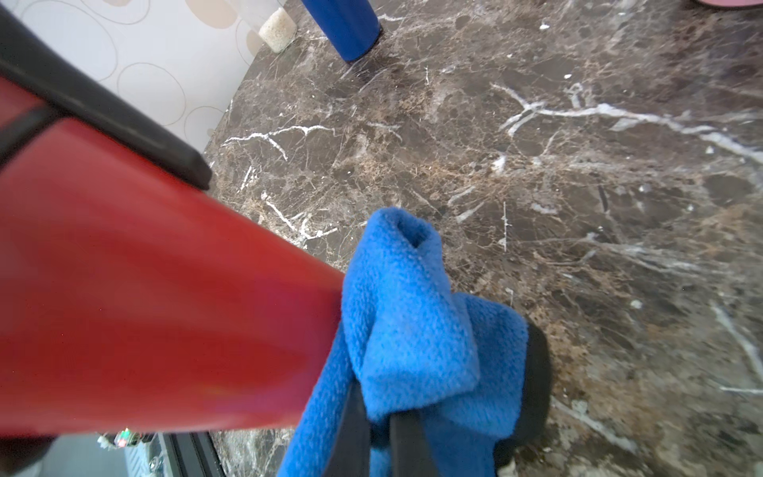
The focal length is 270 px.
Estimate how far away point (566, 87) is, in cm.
19.7
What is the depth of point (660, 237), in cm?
14.5
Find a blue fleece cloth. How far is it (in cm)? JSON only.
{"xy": [433, 346], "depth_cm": 6.8}
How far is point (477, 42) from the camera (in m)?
0.256
